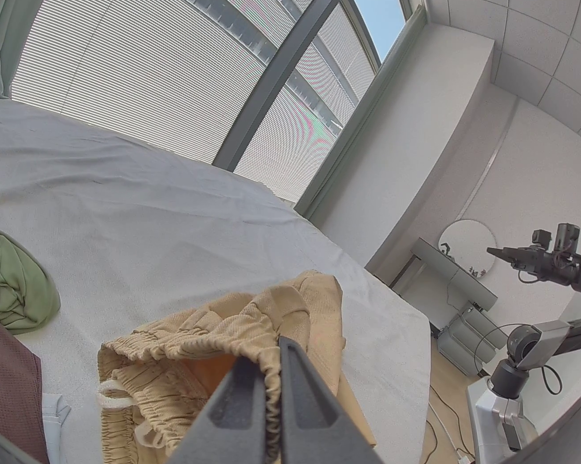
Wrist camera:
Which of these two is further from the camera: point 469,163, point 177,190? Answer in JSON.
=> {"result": "point 469,163"}
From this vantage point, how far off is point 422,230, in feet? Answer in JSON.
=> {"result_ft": 8}
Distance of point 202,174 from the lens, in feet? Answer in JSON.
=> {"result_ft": 3}
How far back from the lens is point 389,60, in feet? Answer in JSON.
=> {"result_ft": 6}
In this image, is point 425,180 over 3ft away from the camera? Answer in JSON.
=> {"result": true}
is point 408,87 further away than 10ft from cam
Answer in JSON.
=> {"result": false}
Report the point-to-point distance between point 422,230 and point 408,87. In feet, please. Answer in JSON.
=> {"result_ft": 5}
